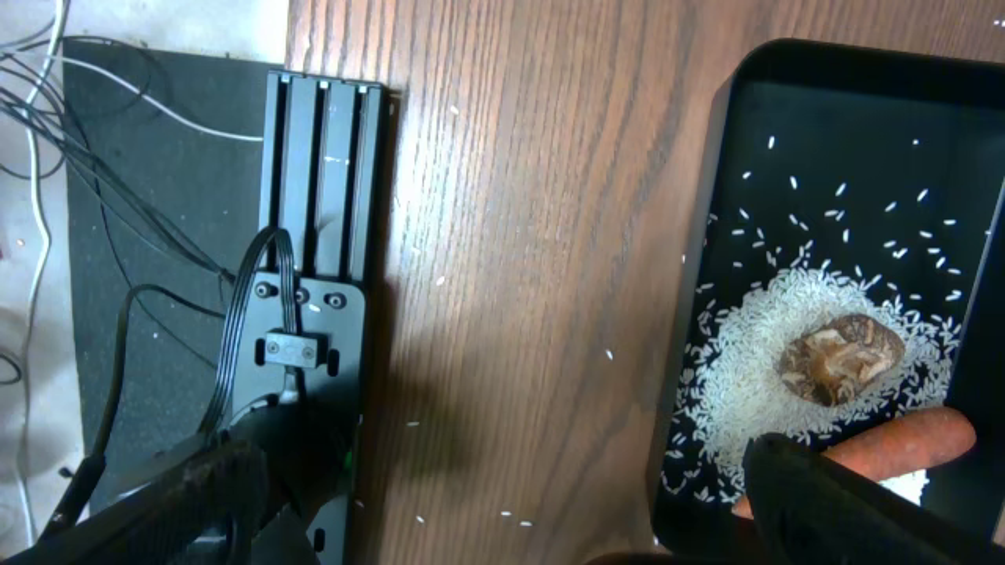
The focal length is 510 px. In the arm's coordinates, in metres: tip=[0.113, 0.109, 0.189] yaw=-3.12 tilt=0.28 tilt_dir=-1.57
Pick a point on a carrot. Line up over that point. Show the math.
Carrot: pixel (927, 438)
Spot straight below the gripper: (503, 280)
Gap right in the picture ≈ 0.234 m
Gap up in the picture ≈ -0.079 m
Picture right, in the arm's axes = (cos(yaw), sin(yaw)) = (cos(-3.12), sin(-3.12)) = (-1.000, -0.022)
Picture up, in the arm's axes = (-sin(yaw), cos(yaw)) = (0.022, -1.000)
Move = gap right × picture right + gap up × picture up = 0.234 × (-1.000, -0.022) + (-0.079) × (0.022, -1.000) = (-0.236, 0.074) m
Goal = tip + move = (0.113, 0.109) + (-0.236, 0.074) = (-0.123, 0.183) m
Length of the move = √((-0.236)² + 0.074²) = 0.247 m
Lined up before moving (within 0.02 m)? 0.247 ≥ 0.02, so no
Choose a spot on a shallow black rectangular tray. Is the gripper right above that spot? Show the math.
Shallow black rectangular tray: pixel (884, 120)
Spot straight below the gripper: (503, 280)
Gap right in the picture ≈ 0.204 m
Gap up in the picture ≈ 0.093 m
Picture right, in the arm's axes = (cos(yaw), sin(yaw)) = (cos(-3.12), sin(-3.12)) = (-1.000, -0.022)
Picture up, in the arm's axes = (-sin(yaw), cos(yaw)) = (0.022, -1.000)
Move = gap right × picture right + gap up × picture up = 0.204 × (-1.000, -0.022) + 0.093 × (0.022, -1.000) = (-0.202, -0.097) m
Goal = tip + move = (0.113, 0.109) + (-0.202, -0.097) = (-0.089, 0.012) m
Length of the move = √((-0.202)² + (-0.097)²) = 0.224 m
Lined up (within 0.02 m)? 0.224 ≥ 0.02, so no
